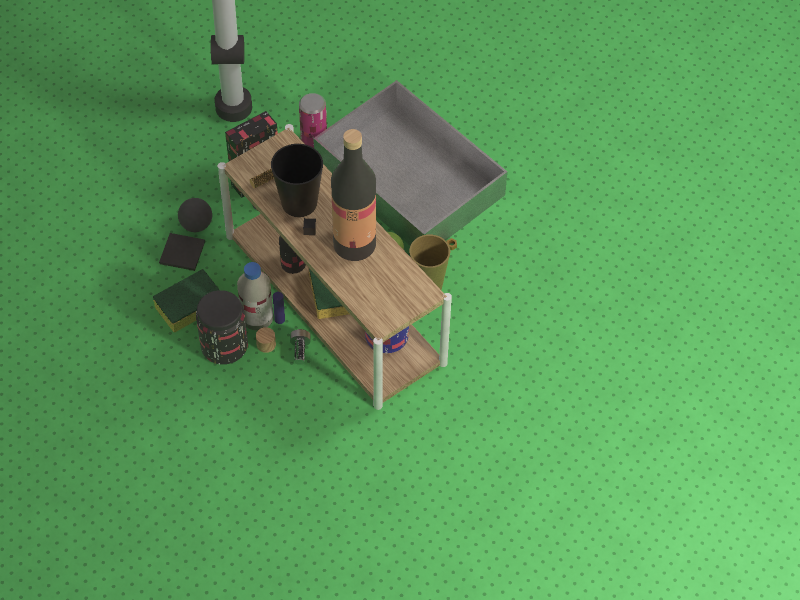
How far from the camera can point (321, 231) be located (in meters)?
3.068

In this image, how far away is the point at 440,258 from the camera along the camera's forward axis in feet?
10.612

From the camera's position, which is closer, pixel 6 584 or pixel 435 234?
pixel 6 584

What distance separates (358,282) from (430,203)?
42.6cm

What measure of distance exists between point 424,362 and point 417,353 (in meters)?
0.023

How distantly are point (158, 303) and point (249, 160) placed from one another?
0.318 meters

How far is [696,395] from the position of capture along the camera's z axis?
3146 millimetres

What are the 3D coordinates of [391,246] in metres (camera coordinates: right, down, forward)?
(-0.015, -0.095, 3.052)

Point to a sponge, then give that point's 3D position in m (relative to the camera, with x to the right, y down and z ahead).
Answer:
(183,299), at (-0.404, -0.001, 3.207)

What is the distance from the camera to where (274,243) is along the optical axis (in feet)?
10.847

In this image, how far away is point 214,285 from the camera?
3.226 m

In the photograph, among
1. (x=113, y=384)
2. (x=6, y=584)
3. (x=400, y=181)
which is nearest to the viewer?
(x=6, y=584)

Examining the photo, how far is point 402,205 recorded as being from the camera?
11.077ft

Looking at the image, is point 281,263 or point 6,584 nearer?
point 6,584

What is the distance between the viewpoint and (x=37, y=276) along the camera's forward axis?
3277 mm

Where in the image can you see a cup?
(431, 256)

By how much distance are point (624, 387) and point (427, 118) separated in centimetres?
69.9

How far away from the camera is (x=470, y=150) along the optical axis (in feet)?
11.114

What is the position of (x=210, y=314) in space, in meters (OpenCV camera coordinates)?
(-0.340, 0.026, 3.080)
